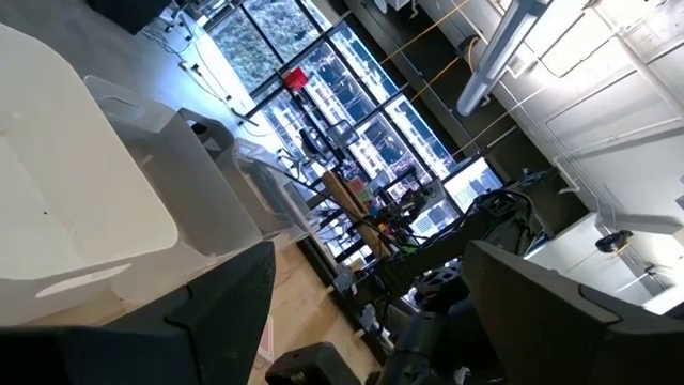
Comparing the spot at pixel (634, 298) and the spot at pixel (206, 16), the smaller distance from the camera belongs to the spot at pixel (634, 298).
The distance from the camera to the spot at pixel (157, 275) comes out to 0.29 metres.
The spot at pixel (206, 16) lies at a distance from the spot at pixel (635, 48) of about 4.93 metres.
